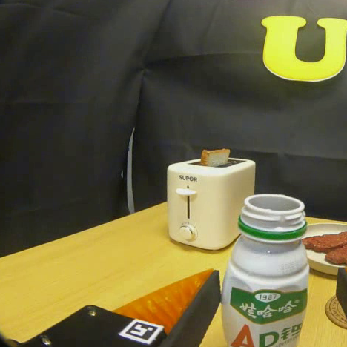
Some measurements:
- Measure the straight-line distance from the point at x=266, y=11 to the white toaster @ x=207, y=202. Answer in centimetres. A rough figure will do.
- 80 cm
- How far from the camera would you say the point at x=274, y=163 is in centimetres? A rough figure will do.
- 66 cm
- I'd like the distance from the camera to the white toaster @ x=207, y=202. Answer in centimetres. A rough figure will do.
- 41 cm
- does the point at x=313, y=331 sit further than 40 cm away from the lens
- nope
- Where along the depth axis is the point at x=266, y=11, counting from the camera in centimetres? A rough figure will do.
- 65 cm
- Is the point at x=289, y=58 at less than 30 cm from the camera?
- nope
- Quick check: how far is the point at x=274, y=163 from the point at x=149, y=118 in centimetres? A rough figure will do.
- 51 cm
